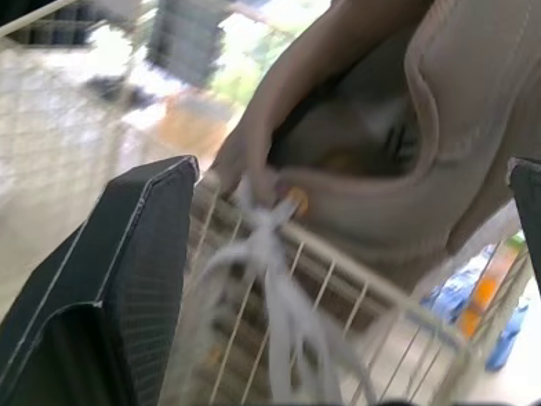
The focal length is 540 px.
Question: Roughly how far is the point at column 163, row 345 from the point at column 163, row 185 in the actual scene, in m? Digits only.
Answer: 0.024

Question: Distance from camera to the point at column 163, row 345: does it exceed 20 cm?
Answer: nope

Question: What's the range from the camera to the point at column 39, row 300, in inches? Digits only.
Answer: 2.5

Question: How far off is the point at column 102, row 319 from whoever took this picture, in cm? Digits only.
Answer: 6.3

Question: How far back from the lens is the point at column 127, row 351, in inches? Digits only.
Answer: 2.7

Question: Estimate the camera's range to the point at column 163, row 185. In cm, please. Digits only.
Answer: 8.4

